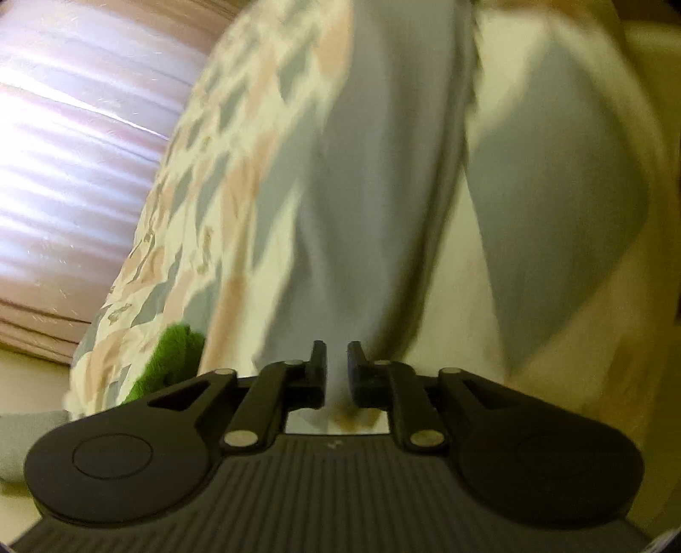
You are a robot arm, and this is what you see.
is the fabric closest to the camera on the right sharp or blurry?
it's blurry and out of focus.

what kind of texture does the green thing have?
fuzzy

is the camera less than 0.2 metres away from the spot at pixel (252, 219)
No

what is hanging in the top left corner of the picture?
it looks like a shiny, pale curtain with light coming through it.

